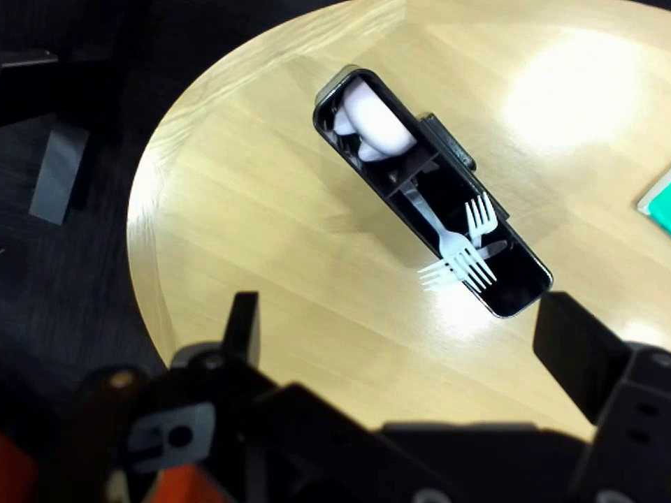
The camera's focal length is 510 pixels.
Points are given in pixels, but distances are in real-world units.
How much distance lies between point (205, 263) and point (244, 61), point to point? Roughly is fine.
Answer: around 21cm
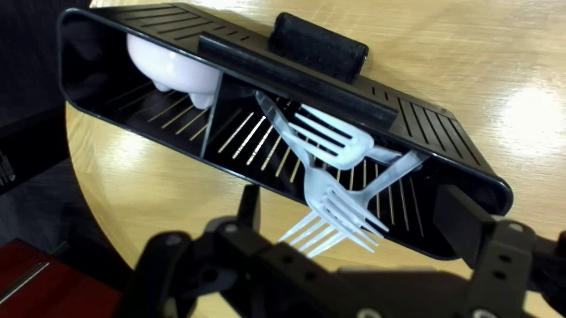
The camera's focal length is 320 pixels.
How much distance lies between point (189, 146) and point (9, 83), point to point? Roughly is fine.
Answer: around 119cm
